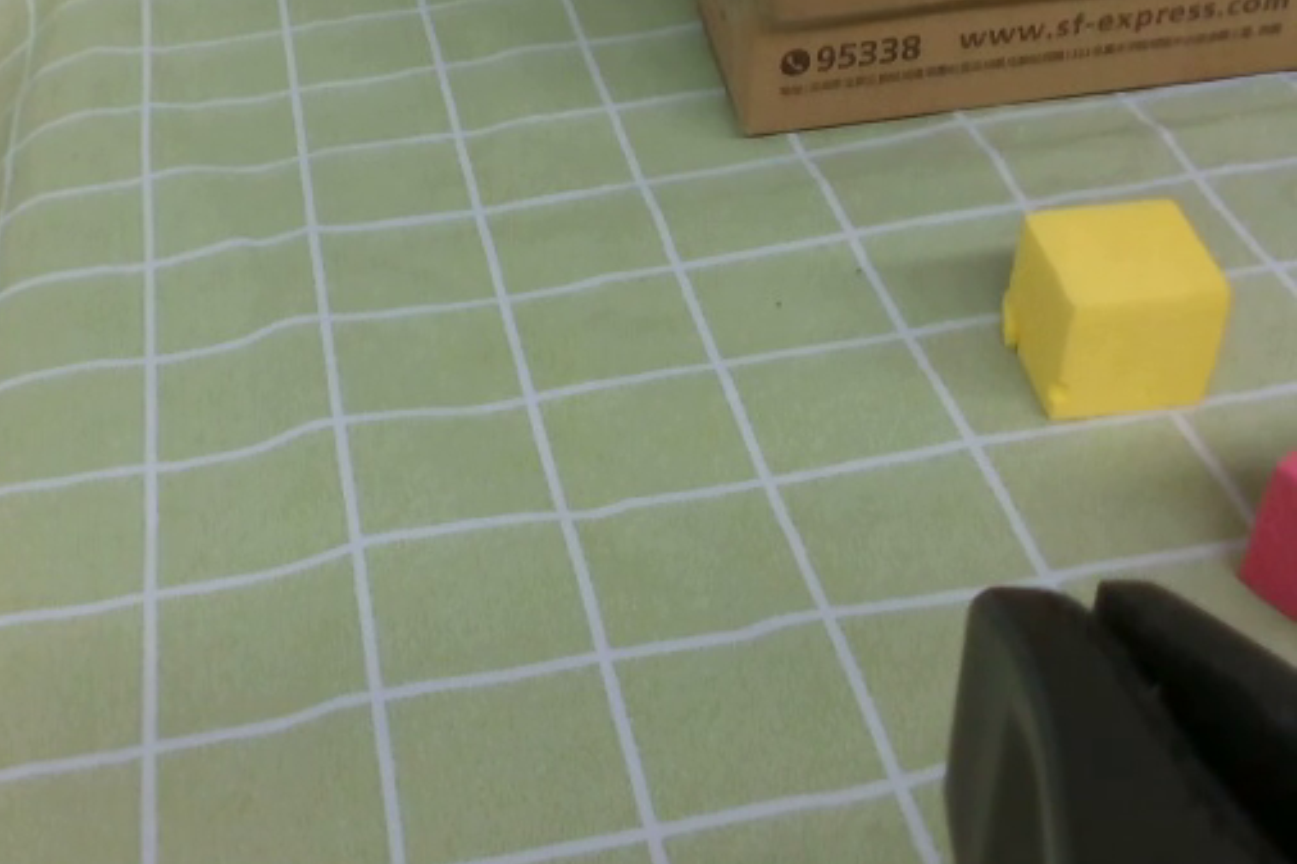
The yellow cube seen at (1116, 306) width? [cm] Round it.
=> Approx. 5 centimeters.
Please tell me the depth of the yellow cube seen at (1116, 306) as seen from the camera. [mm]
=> Approx. 338 millimeters.
